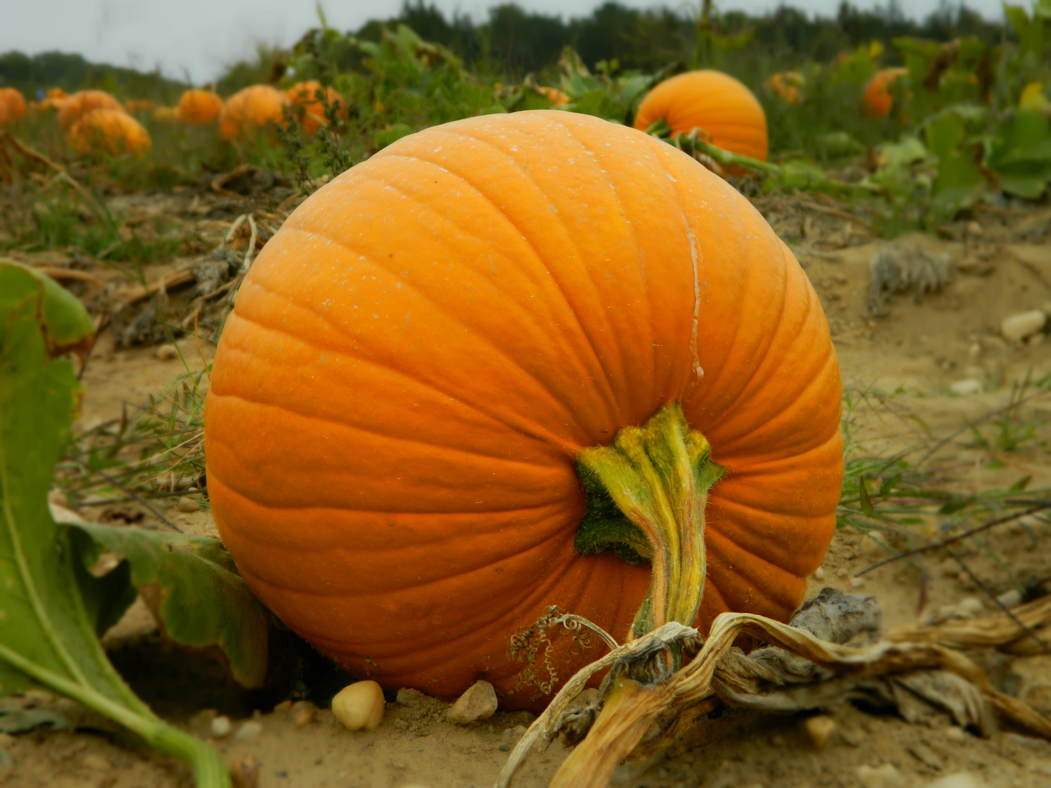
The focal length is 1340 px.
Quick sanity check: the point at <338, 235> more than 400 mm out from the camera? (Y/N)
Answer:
Y.
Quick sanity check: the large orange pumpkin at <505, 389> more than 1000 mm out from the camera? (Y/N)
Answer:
N.
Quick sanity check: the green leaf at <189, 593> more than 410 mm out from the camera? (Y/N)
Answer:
Y.
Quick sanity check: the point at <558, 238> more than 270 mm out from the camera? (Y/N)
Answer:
Y.
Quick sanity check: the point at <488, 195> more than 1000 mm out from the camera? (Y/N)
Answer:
N.
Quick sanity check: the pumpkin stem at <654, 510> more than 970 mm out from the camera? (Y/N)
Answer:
N.
